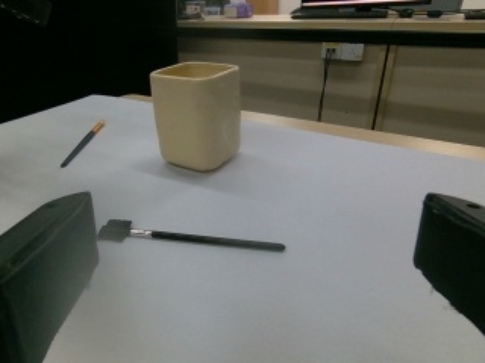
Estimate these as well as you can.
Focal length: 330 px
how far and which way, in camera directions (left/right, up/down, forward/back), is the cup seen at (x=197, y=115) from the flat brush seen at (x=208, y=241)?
left 1.4 cm, up 12.0 cm and forward 6.5 cm
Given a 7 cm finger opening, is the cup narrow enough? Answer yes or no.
no
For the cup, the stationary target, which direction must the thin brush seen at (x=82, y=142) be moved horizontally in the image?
right
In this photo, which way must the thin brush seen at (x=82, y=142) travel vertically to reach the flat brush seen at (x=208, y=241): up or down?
down
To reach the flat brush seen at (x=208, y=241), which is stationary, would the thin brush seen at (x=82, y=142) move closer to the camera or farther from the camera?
closer
